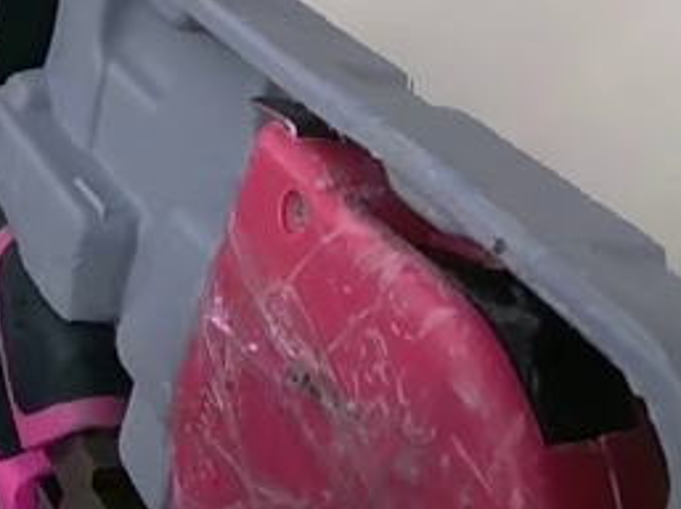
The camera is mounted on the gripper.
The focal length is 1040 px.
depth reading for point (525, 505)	68 millimetres
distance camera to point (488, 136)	85 millimetres
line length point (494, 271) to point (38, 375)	81 millimetres
